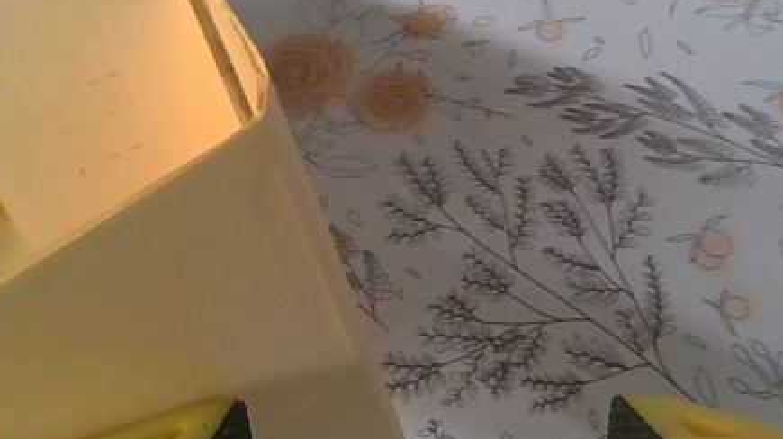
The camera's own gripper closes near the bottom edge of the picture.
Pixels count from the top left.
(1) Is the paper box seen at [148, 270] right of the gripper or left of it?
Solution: Left.
